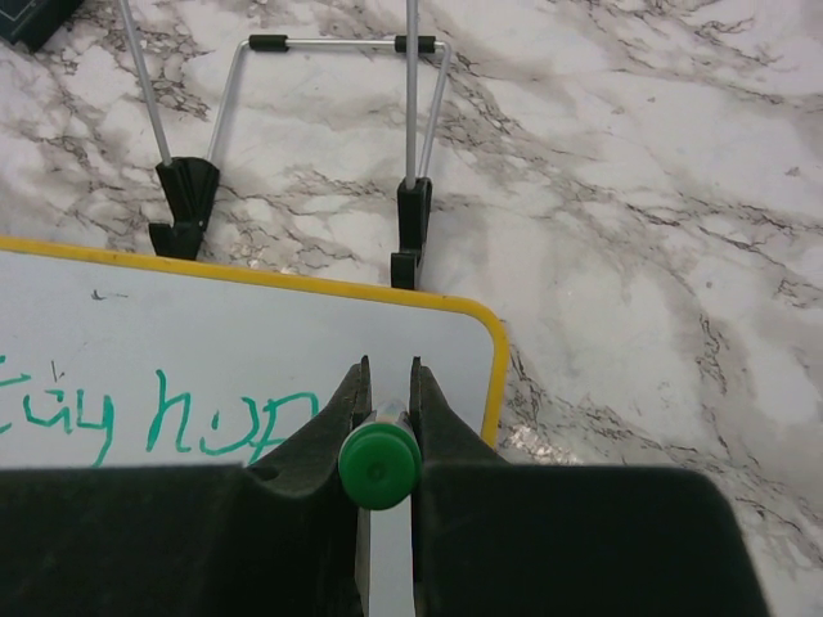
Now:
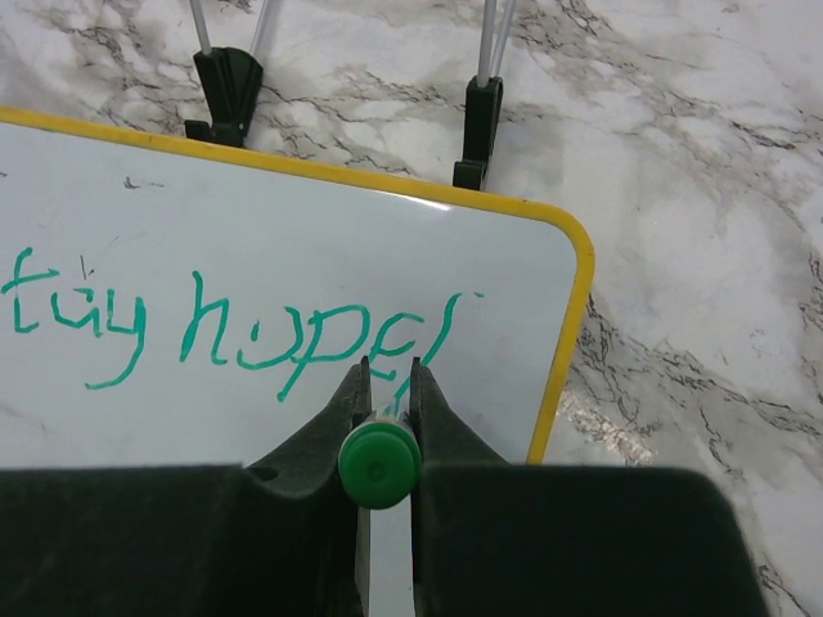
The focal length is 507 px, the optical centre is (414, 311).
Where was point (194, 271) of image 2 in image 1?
[158, 370]
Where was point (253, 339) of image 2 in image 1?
[214, 428]
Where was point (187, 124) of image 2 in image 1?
[150, 225]
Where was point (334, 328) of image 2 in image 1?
[287, 414]
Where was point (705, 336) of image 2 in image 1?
[620, 391]
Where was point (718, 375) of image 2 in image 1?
[634, 426]
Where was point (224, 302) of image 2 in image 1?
[186, 396]
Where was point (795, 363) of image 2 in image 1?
[697, 410]
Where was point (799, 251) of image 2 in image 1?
[691, 312]
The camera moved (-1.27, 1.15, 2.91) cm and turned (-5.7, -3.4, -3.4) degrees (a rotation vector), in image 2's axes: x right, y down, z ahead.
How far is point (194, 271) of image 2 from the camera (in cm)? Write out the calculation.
In image 1: (158, 370)
Lens distortion: small
Without the rotation = (158, 370) rotated by (5.7, 3.4, 3.4) degrees = (194, 305)
Disparity in y = 305 - 271 = 34 px
Pixels from centre = 305 - 311 = -6 px
Depth = (focal length · move down - pixels from centre · move ahead) / disparity = (507 · 1.15 - (-6) · 2.91) / 34 = (583.05 - (-17.46)) / 34 = 600.51 / 34 = 17.7 cm
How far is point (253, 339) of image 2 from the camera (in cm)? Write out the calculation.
In image 1: (214, 428)
Lens distortion: small
Without the rotation = (214, 428) rotated by (5.7, 3.4, 3.4) degrees = (246, 363)
Disparity in y = 363 - 339 = 24 px
Pixels from centre = 363 - 311 = 52 px
Depth = (focal length · move down - pixels from centre · move ahead) / disparity = (507 · 1.15 - 52 · 2.91) / 24 = (583.05 - 151.32) / 24 = 431.73 / 24 = 18.0 cm
